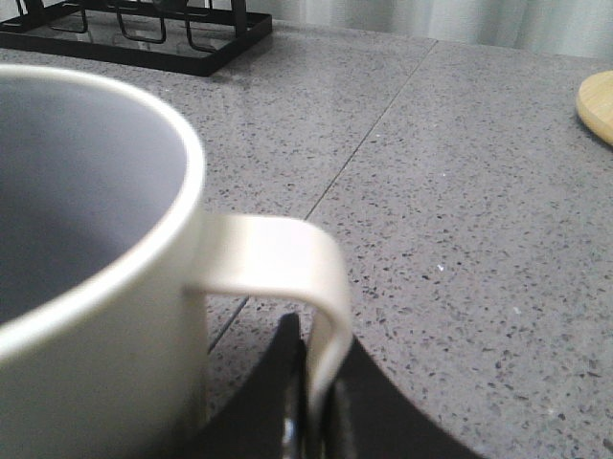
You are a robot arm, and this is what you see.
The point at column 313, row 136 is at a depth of 11.1 inches.
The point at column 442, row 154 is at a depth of 10.4 inches.
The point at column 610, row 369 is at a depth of 6.0 inches.
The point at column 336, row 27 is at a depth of 18.8 inches.
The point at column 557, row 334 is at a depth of 6.5 inches.
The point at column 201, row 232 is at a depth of 3.0 inches.
